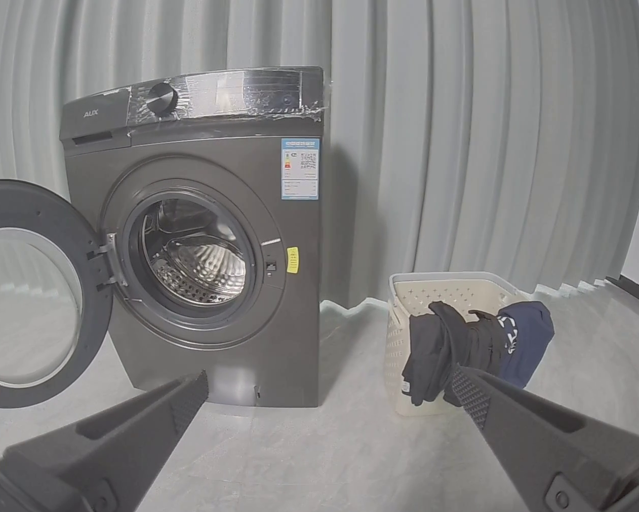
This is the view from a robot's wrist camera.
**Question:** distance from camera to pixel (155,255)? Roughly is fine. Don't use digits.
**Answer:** Seventy-nine centimetres.

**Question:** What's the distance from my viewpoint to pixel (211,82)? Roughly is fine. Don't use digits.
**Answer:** Forty centimetres.

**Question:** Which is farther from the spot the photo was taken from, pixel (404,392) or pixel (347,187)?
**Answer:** Pixel (347,187).

